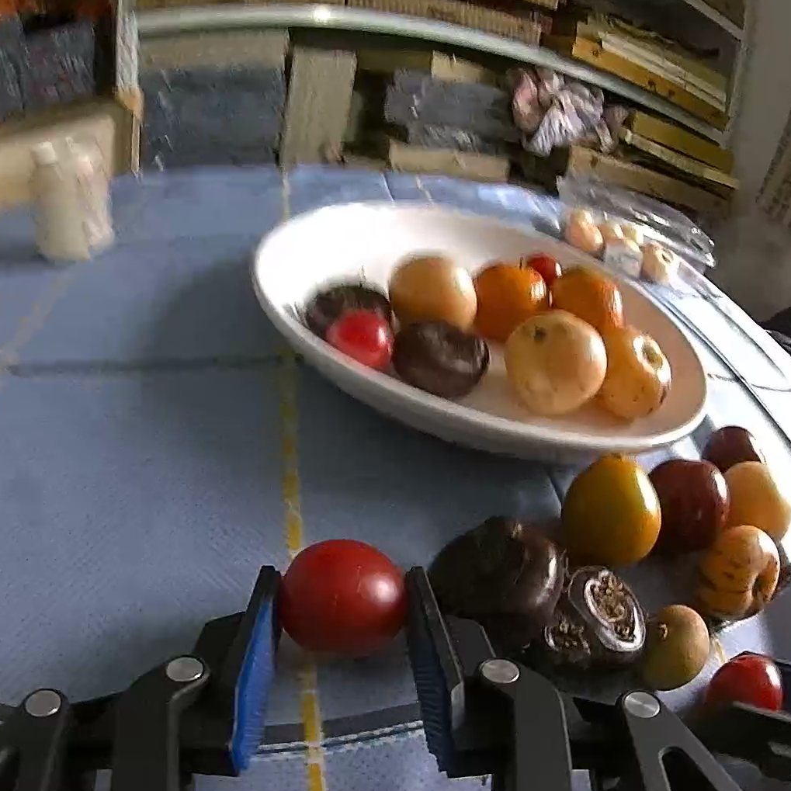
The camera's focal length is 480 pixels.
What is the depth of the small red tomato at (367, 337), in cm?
19.8
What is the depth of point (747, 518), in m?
0.15
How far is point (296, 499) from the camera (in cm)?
17.0
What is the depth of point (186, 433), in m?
0.19
